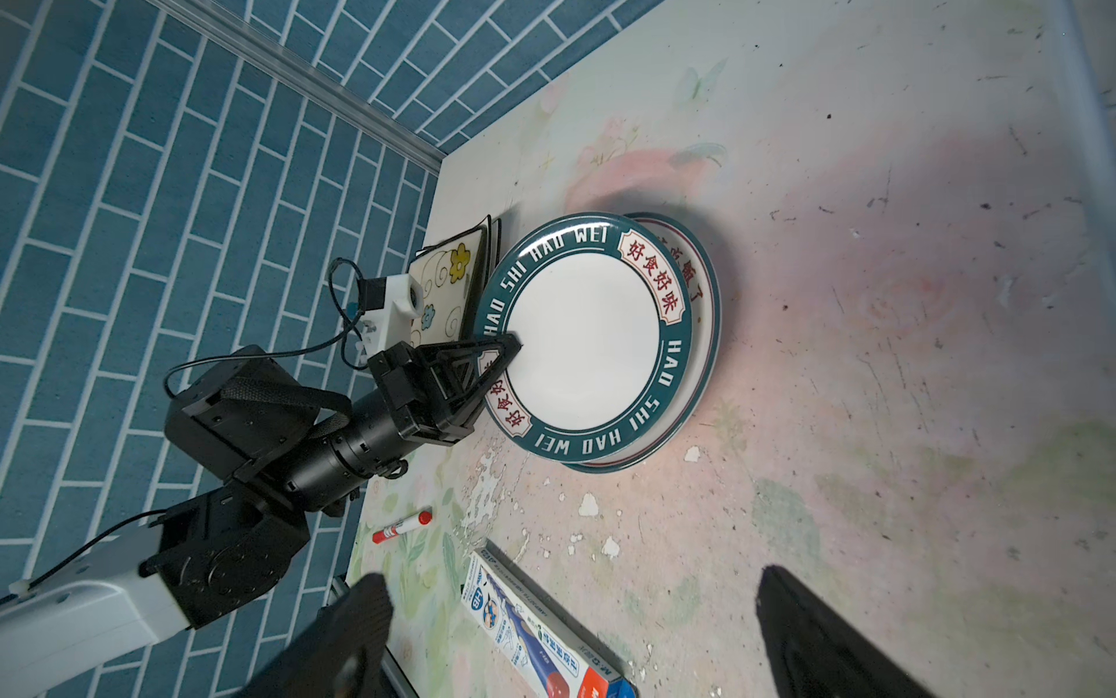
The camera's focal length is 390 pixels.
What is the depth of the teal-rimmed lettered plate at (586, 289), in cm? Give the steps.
True size ≈ 17.4 cm
Edge pixels: (565, 217), (605, 457)
Size in pixels = √((605 - 565)² + (457 - 217)²) = 243 px
Depth = focal length · true size / size in pixels = 390 · 17.4 / 243 = 27.9 cm
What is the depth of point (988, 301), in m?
0.185
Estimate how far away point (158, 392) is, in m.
0.524
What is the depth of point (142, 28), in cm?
50.7
